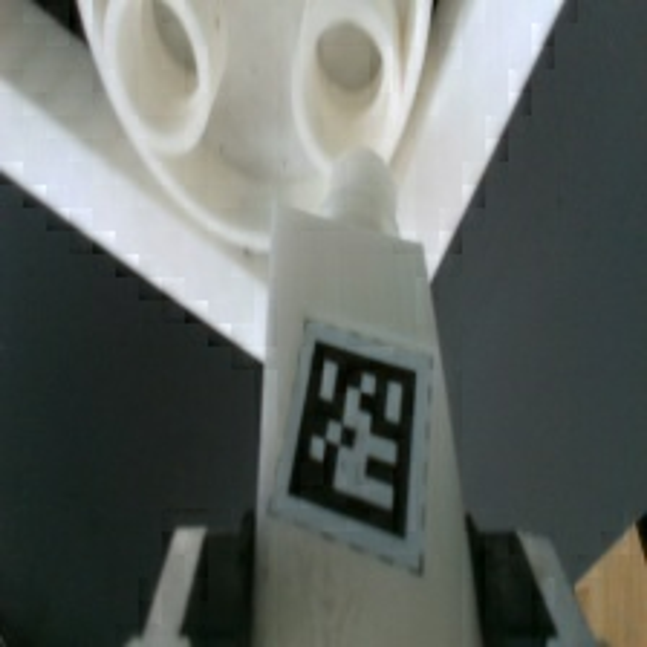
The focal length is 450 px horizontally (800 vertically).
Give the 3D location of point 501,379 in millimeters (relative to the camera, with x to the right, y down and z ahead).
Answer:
(81, 16, 214)

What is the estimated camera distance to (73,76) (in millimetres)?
159

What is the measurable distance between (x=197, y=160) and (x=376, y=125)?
2.57 inches

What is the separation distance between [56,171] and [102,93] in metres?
0.022

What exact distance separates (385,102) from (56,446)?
0.725ft

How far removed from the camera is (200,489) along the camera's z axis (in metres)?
0.263

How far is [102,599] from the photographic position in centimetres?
31.8

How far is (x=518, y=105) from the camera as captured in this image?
0.165m

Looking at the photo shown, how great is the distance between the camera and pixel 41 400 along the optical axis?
244mm

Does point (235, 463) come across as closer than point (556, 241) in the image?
No

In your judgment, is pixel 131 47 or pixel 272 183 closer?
pixel 131 47

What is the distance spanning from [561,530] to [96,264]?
24.9 cm

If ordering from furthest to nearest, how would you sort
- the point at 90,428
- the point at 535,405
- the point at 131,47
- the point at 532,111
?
the point at 90,428 > the point at 535,405 > the point at 532,111 > the point at 131,47

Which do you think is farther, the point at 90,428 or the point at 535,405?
the point at 90,428

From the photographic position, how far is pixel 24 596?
32.6 centimetres

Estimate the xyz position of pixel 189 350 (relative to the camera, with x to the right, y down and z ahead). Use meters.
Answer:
(-0.068, 0.009, 0.223)

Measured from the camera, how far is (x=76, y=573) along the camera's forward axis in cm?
30.8

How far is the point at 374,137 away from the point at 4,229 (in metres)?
0.170

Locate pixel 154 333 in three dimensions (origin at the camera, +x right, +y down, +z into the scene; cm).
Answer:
(-8.4, 0.4, 22.0)

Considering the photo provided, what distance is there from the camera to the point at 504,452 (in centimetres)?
23.1

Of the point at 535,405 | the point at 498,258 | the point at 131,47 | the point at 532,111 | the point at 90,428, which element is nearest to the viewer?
the point at 131,47

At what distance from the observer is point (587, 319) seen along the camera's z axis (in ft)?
0.647

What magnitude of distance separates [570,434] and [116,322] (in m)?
0.221
